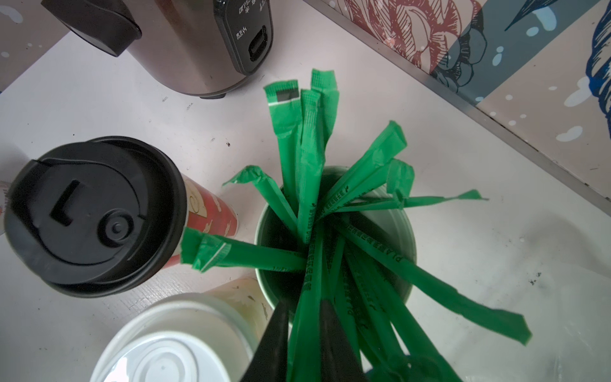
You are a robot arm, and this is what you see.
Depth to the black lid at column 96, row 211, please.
11.4 cm
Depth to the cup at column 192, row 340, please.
10.4 cm
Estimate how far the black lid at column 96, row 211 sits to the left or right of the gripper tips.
11.2 cm left
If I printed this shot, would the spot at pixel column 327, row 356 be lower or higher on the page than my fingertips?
lower
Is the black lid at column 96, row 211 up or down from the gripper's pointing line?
up
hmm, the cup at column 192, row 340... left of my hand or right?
left
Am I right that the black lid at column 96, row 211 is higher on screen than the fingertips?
yes
